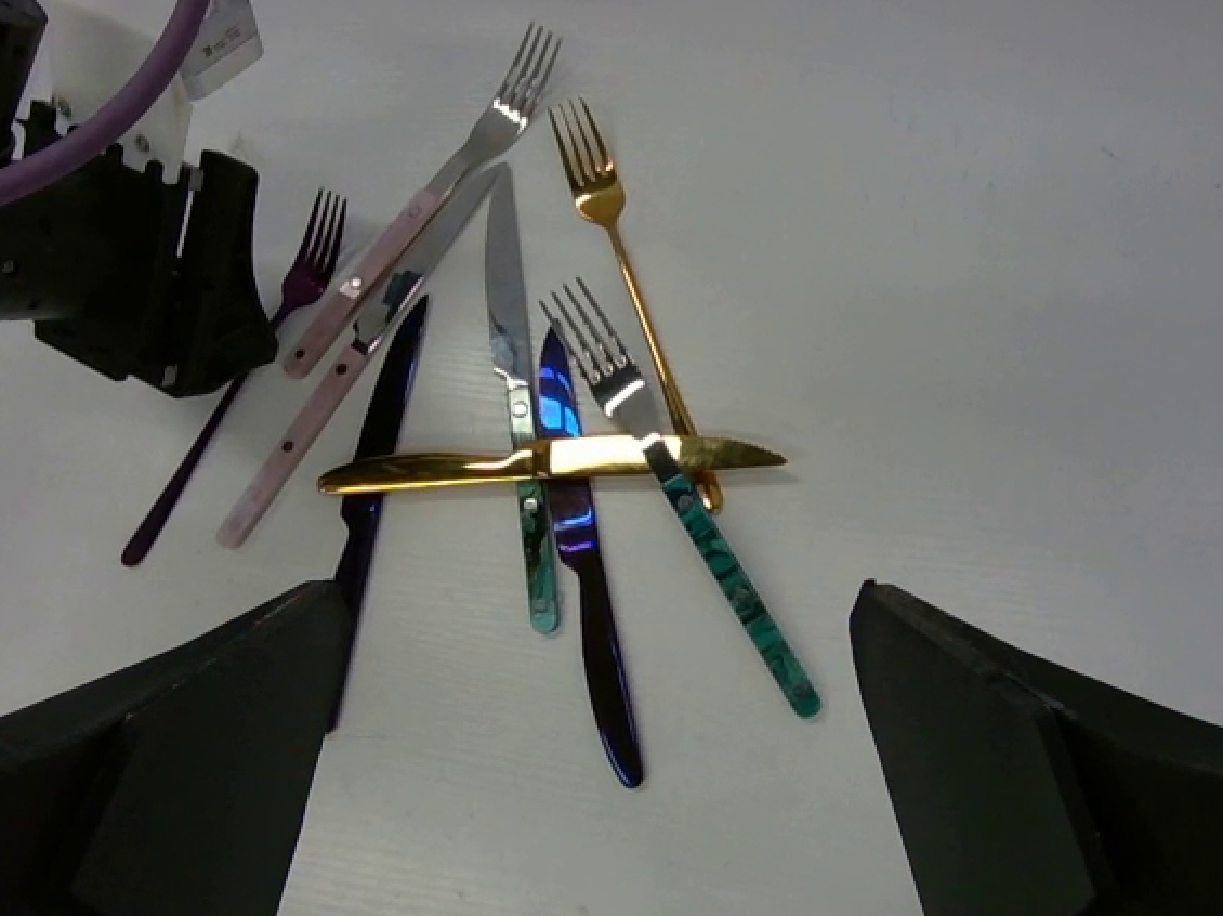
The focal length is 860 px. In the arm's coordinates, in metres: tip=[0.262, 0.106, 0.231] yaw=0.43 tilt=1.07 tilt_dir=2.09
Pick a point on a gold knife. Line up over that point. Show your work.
Gold knife: at (557, 464)
Where the gripper would land: (683, 636)
Gap right in the picture ≈ -0.055 m
Gap up in the picture ≈ 0.077 m
Picture right, in the arm's axes = (cos(yaw), sin(yaw)) = (cos(0.43), sin(0.43)) = (0.909, 0.417)
Picture up, in the arm's axes = (-sin(yaw), cos(yaw)) = (-0.417, 0.909)
Move = gap right × picture right + gap up × picture up = -0.055 × (0.909, 0.417) + 0.077 × (-0.417, 0.909) = (-0.082, 0.047) m
New position = tip + move = (0.262, 0.106) + (-0.082, 0.047) = (0.180, 0.153) m
Length of the move = √((-0.082)² + 0.047²) = 0.095 m
Lined up before moving (within 0.02 m)? 0.095 ≥ 0.02, so no
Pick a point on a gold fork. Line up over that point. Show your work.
Gold fork: at (622, 247)
Where the gripper would land: (683, 636)
Gap right in the picture ≈ -0.025 m
Gap up in the picture ≈ 0.184 m
Picture right, in the arm's axes = (cos(yaw), sin(yaw)) = (cos(0.43), sin(0.43)) = (0.909, 0.417)
Picture up, in the arm's axes = (-sin(yaw), cos(yaw)) = (-0.417, 0.909)
Move = gap right × picture right + gap up × picture up = -0.025 × (0.909, 0.417) + 0.184 × (-0.417, 0.909) = (-0.099, 0.157) m
New position = tip + move = (0.262, 0.106) + (-0.099, 0.157) = (0.163, 0.263) m
Length of the move = √((-0.099)² + 0.157²) = 0.186 m
Lined up before moving (within 0.02 m)? 0.186 ≥ 0.02, so no
